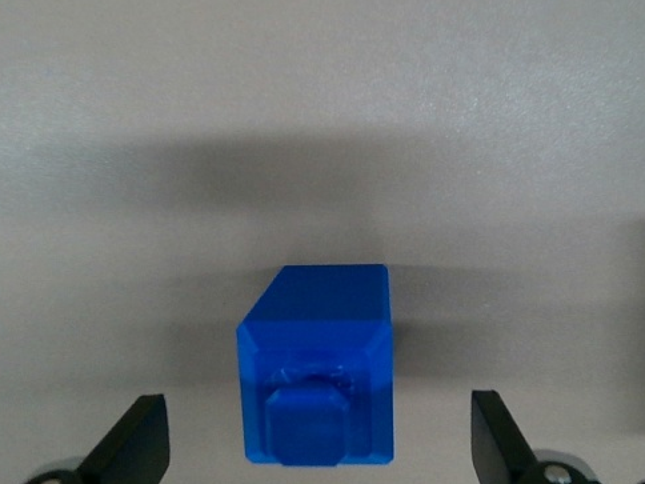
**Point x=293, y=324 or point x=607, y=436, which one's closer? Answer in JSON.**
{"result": "point x=293, y=324"}

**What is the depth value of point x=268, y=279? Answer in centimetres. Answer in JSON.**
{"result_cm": 22}

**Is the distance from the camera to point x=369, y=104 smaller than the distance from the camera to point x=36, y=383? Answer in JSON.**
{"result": true}

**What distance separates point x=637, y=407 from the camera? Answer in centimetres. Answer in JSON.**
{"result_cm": 21}

